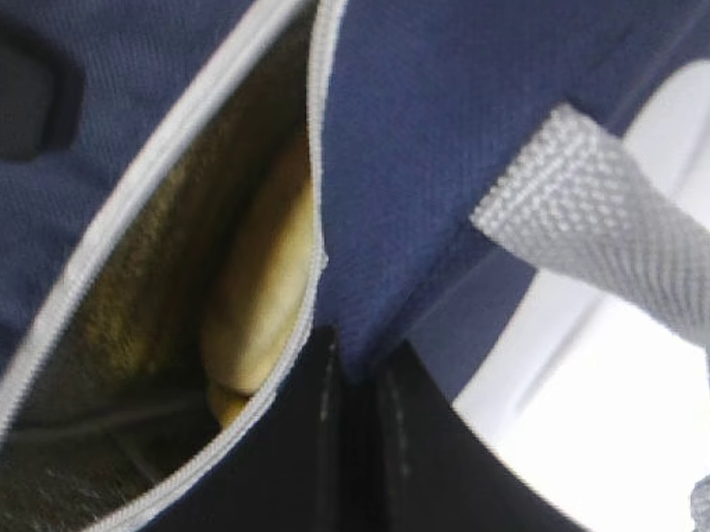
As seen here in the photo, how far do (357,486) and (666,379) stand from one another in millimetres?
267

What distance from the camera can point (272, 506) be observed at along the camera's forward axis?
0.070m

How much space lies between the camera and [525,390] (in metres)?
0.346

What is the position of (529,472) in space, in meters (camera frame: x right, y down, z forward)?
(0.087, 0.102, 0.346)

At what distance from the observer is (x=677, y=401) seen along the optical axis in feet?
1.057

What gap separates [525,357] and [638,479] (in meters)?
0.074

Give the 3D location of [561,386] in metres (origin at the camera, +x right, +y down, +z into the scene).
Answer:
(0.102, 0.059, 0.341)

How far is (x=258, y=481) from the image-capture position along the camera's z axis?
0.246 feet

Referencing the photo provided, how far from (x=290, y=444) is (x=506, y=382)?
278 millimetres

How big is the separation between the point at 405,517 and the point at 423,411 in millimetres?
23

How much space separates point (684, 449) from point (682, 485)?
0.053 feet

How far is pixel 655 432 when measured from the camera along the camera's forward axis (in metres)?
0.326

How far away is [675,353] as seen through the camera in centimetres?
32.2

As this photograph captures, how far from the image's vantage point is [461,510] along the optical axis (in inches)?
2.71

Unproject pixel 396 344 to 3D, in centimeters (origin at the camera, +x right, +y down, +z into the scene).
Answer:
(0.6, 1.2, 10.6)

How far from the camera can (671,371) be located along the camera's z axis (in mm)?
323

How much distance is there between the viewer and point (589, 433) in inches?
13.23

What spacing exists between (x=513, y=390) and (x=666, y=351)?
0.242 ft
